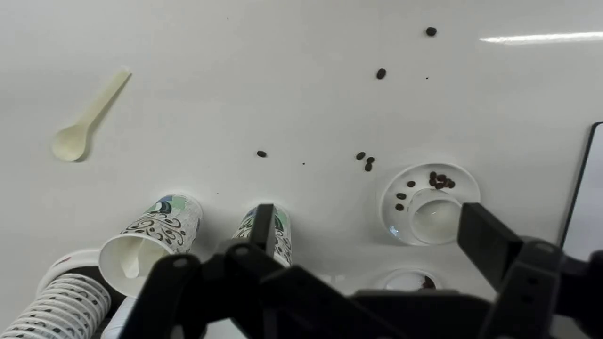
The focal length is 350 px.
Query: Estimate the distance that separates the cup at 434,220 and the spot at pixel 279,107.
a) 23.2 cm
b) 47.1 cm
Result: a
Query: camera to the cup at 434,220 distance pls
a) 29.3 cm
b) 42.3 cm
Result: b
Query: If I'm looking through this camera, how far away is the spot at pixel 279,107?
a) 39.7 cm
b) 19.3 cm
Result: a
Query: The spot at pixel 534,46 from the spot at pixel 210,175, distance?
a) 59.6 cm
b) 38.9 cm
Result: b
